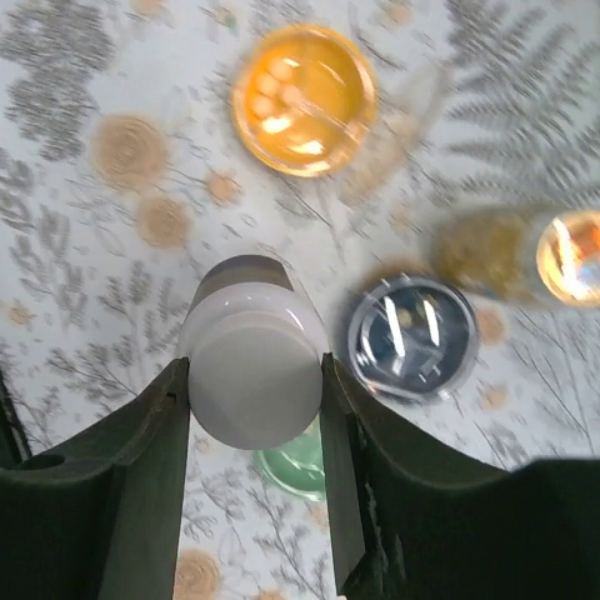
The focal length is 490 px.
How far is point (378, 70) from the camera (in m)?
0.265
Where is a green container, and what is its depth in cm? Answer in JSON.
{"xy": [300, 473], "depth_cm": 28.2}
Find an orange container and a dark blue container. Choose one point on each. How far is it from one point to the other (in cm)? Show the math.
Orange container: at (303, 98), depth ≈ 25.9 cm
Dark blue container: at (413, 338), depth ≈ 27.2 cm
Difference across the image ≈ 14.2 cm
Depth difference = 27.2 - 25.9 = 1.3 cm
Total distance = √(difference across the image² + depth difference²) = √(14.2² + 1.3²) = 14.3 cm
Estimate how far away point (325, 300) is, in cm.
28.3
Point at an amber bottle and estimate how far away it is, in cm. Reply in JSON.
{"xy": [488, 250], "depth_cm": 22.8}
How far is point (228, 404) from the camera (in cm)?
14.0
